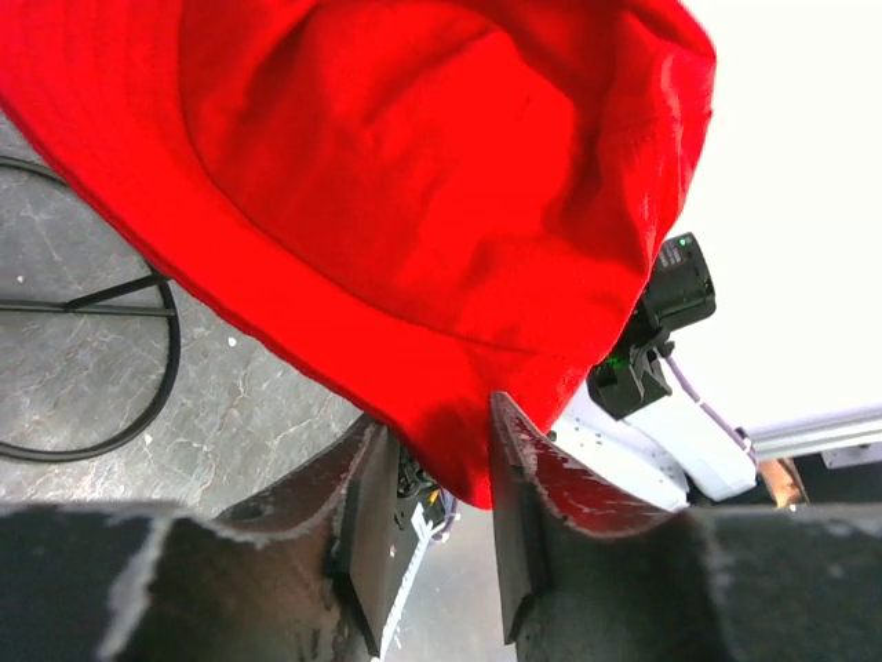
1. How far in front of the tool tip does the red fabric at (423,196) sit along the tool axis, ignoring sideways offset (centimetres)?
Roughly 4.9 centimetres ahead of the tips.
